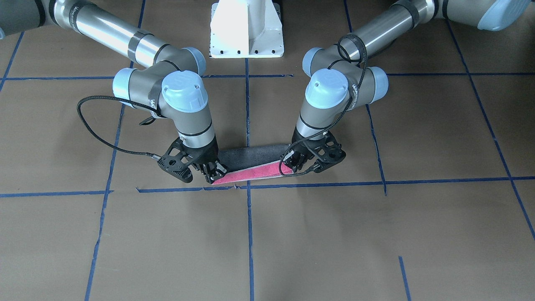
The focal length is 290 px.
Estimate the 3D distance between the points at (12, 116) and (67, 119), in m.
0.163
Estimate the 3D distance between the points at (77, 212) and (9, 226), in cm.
16.6
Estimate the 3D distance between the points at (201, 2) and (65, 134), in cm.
68.7
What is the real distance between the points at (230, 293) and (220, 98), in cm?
58.5
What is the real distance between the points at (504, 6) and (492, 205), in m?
0.542
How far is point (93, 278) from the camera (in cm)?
72.5
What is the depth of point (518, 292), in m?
0.752
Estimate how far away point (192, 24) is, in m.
1.080
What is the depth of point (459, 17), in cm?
71.7
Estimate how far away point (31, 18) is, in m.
0.647
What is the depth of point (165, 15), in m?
1.093
